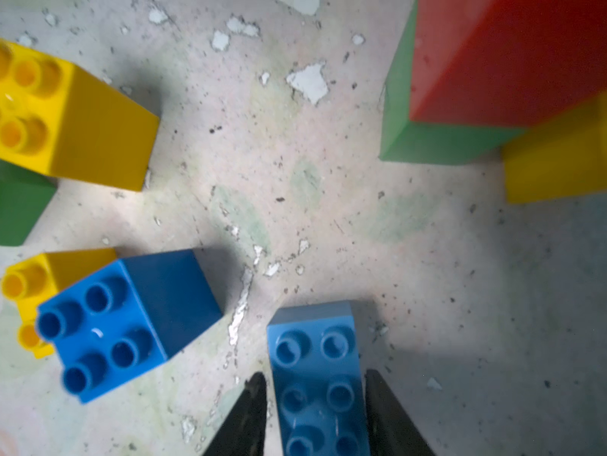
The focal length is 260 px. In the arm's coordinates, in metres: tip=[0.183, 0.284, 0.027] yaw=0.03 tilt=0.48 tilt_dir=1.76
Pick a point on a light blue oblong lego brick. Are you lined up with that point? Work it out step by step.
Light blue oblong lego brick: at (316, 355)
Spot straight below the gripper: (311, 382)
Gap right in the image ≈ 0.002 m
Gap up in the image ≈ 0.013 m
Image right, in the arm's axes = (cos(yaw), sin(yaw)) = (cos(0.03), sin(0.03)) = (1.000, 0.030)
Image up, in the arm's axes = (-sin(yaw), cos(yaw)) = (-0.030, 1.000)
Move = gap right × image right + gap up × image up = 0.002 × (1.000, 0.030) + 0.013 × (-0.030, 1.000) = (0.002, 0.013) m
New position = tip + move = (0.183, 0.284) + (0.002, 0.013) = (0.185, 0.297) m
Distance to move = √(0.002² + 0.013²) = 0.013 m
Lined up (within 0.02 m)? 0.013 < 0.02, so yes
